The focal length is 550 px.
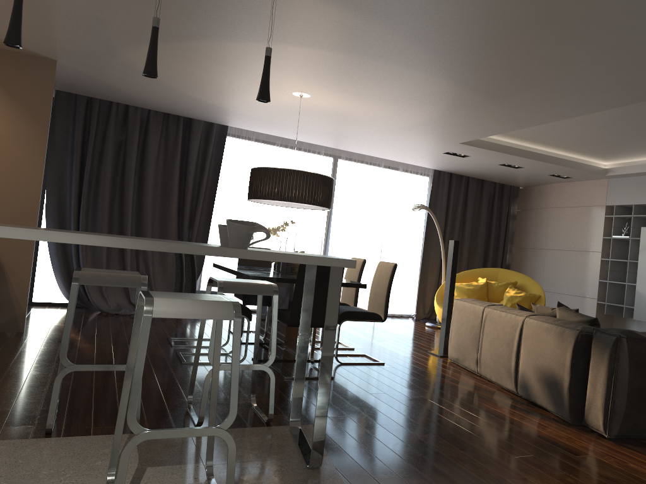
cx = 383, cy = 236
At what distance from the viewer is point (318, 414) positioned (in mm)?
2586

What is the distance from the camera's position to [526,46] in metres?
3.66

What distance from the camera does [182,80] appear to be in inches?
211

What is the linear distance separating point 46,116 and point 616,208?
720 cm

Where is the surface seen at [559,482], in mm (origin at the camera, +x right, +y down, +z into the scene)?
(876, 1228, 2768)

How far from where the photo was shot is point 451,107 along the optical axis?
5.30 m

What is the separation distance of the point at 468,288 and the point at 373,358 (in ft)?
9.04

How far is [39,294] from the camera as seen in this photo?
21.9ft

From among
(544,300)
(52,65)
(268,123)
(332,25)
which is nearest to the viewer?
(332,25)

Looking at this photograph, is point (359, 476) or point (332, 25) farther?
point (332, 25)

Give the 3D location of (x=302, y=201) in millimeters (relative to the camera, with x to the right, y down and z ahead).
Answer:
(-736, -318, 5014)

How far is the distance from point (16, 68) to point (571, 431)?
17.9 ft

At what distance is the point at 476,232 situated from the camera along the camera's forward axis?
9.84 meters

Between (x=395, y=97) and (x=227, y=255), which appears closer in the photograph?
(x=227, y=255)

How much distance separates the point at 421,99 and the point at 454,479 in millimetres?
3484

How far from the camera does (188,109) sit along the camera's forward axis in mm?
6545

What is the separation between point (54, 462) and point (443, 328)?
4257 millimetres

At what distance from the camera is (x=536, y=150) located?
761cm

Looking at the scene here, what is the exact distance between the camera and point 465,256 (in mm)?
9631

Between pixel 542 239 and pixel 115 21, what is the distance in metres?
7.29

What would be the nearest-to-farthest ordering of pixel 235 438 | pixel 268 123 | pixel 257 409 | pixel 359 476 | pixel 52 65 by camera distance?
pixel 359 476 < pixel 235 438 < pixel 257 409 < pixel 52 65 < pixel 268 123

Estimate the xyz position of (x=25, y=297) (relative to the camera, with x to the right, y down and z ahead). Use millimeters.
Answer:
(-3244, 555, 5021)
